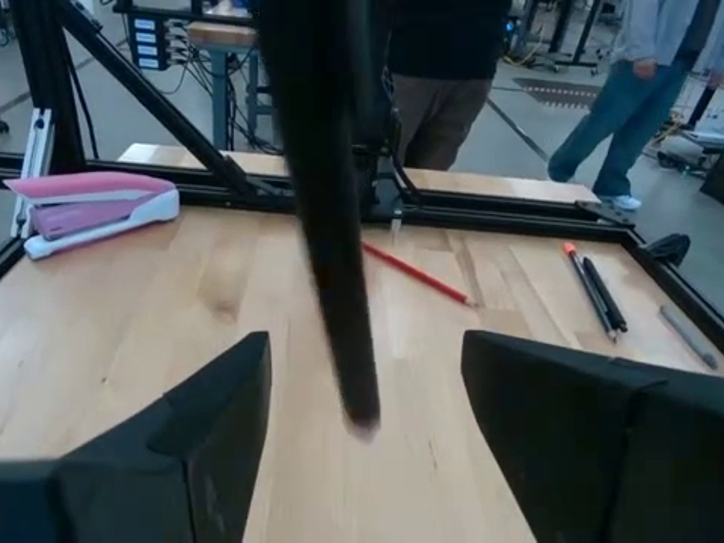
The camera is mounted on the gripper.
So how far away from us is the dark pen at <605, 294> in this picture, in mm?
551 millimeters
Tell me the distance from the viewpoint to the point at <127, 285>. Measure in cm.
47.0 centimeters
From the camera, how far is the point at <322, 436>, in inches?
14.2 inches
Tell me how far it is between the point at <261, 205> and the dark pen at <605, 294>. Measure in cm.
40.9 centimeters
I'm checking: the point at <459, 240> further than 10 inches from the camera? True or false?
True
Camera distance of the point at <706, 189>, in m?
3.486 meters
